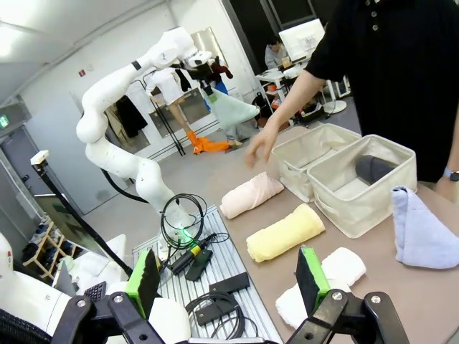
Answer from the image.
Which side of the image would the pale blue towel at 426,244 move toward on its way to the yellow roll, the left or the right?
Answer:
left
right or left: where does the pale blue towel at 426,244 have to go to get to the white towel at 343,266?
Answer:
left
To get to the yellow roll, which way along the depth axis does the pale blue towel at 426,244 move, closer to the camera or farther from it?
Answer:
farther
